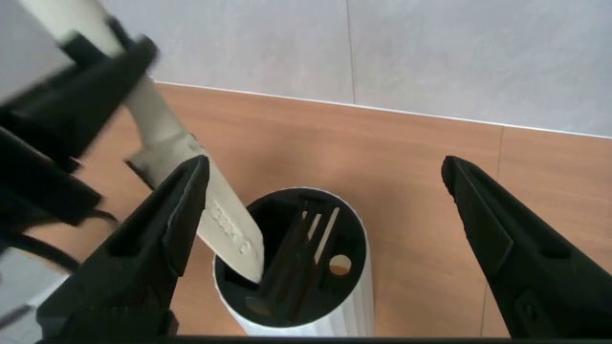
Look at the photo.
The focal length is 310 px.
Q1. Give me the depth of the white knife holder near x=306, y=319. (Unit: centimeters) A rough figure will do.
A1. 26cm

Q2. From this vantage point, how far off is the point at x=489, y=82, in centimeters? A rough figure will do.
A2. 59cm

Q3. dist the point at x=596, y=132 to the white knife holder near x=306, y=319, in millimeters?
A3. 647mm

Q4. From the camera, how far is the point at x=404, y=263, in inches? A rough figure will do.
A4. 19in

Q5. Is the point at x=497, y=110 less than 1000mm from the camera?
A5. yes

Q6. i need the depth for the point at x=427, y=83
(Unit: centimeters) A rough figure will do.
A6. 65cm

